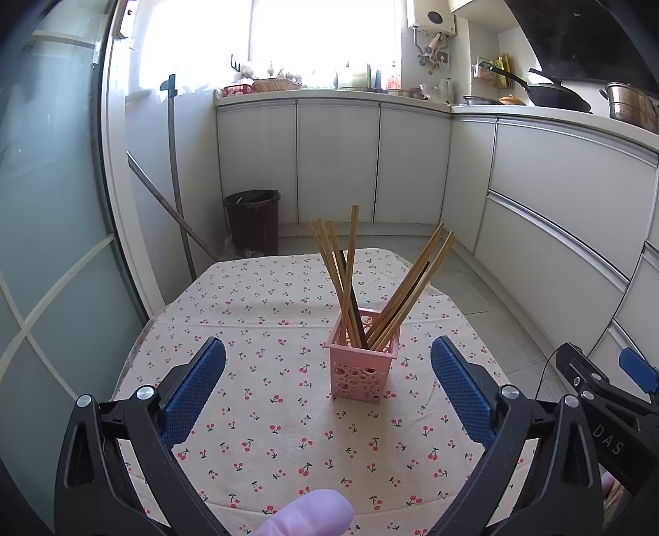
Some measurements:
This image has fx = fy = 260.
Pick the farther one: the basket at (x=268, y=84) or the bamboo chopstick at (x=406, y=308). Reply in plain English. The basket is the farther one.
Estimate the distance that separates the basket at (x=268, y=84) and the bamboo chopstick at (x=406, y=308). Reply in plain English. About 1296 mm.
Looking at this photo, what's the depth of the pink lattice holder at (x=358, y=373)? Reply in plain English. About 276 mm from the camera.
